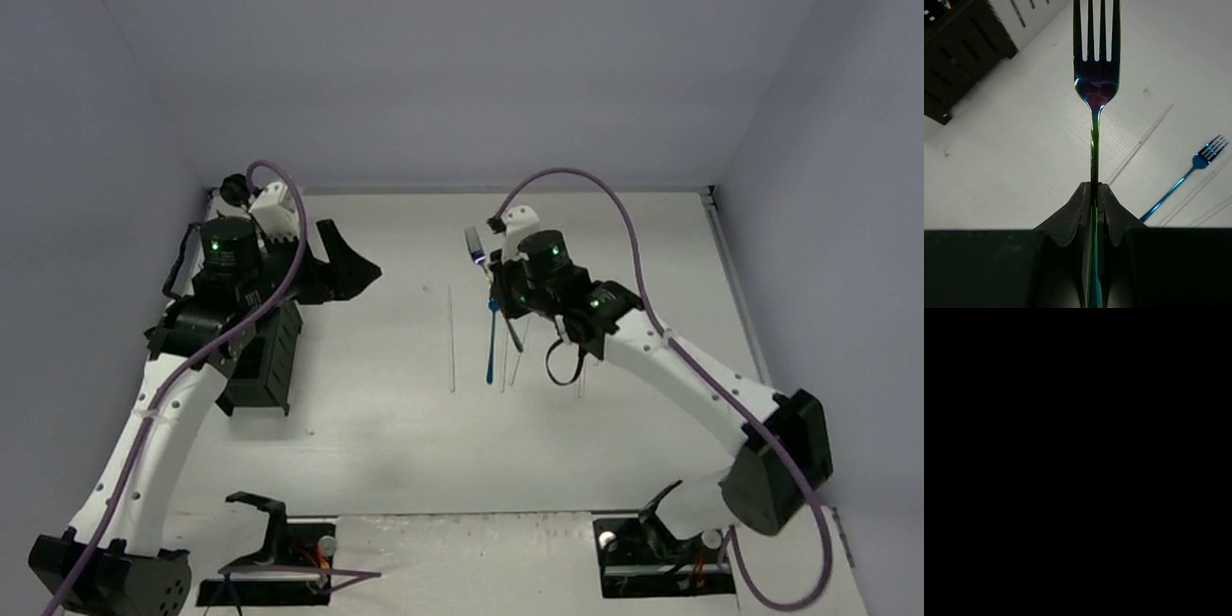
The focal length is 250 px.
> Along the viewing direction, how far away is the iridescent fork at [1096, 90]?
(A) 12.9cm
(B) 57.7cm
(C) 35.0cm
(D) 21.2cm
A
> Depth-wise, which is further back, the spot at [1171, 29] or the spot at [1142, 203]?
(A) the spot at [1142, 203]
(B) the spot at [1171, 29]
B
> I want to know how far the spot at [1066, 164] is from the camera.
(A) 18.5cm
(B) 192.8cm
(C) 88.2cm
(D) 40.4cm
D
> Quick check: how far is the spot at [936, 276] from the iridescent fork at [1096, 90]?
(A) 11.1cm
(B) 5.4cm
A
